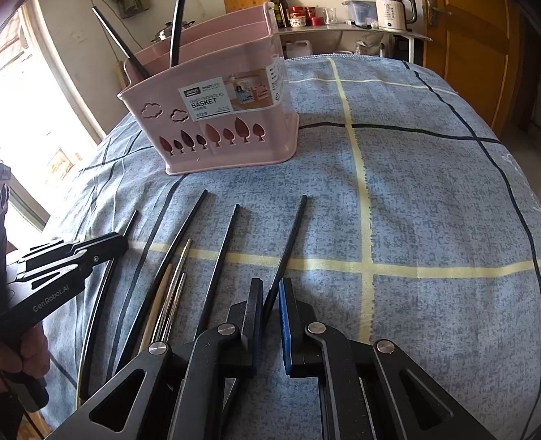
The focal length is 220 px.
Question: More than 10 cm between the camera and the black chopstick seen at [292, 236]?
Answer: yes

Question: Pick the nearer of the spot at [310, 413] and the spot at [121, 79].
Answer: spot at [310, 413]

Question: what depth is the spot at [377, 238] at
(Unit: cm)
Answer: 12.9

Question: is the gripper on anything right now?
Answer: Its fingers are at a thin black stick lying on the table, but it's not clear if they have a firm grip.

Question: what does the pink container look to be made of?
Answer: Pink plastic

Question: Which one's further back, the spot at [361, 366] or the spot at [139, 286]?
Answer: spot at [139, 286]

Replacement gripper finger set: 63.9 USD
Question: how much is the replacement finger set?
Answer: The replacement gripper finger set costs 63.9 USD.

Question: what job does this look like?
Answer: It looks like picking up thin sticks from the table, probably to put them in the pink container.

